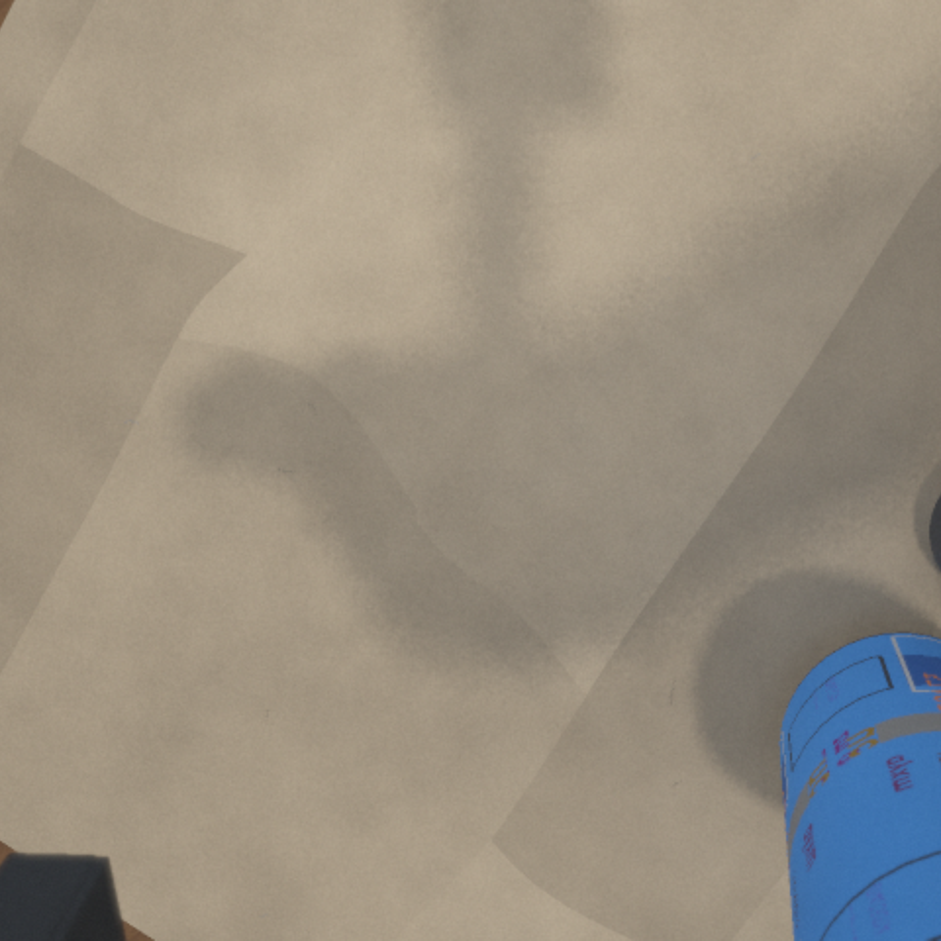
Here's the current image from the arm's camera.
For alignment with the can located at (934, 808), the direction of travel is right.
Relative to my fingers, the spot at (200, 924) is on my left.
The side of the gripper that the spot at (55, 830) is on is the left.
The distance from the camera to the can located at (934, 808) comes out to 18.4 centimeters.
